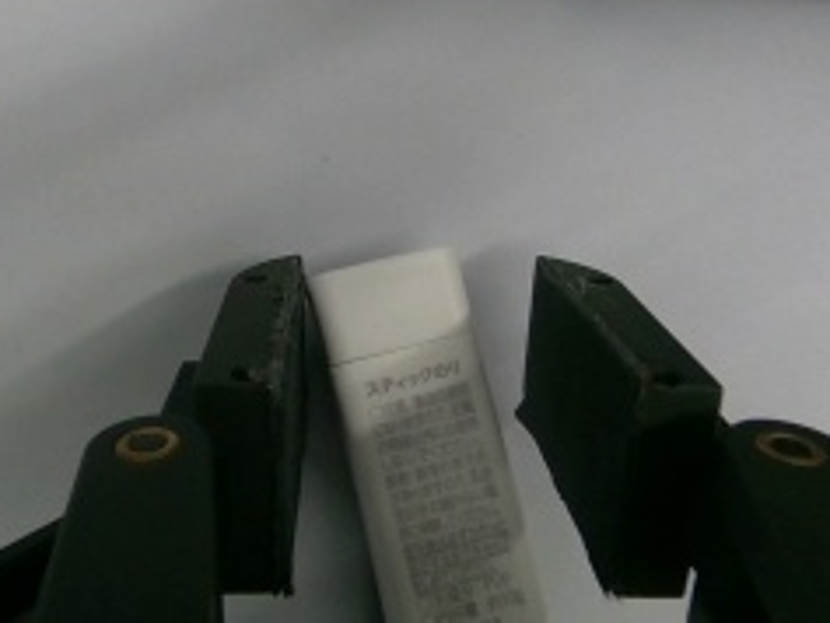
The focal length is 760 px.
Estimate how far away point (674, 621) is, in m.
0.116
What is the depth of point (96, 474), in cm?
6.2
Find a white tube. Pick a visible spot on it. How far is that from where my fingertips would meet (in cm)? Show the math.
Where the fingertips would meet: at (418, 320), depth ~ 11.4 cm
White tube: at (436, 463), depth ~ 9.4 cm
Ahead = object depth - fingertip depth = 9.4 - 11.4 = -2.0 cm
Right of the fingertips ~ 0.1 cm
Down from the fingertips ~ 1.7 cm
Straight-line distance = sqrt(ahead**2 + right**2 + down**2) = sqrt((-2.0)**2 + 0.1**2 + 1.7**2) = 2.6 cm
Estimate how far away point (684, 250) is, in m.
0.122
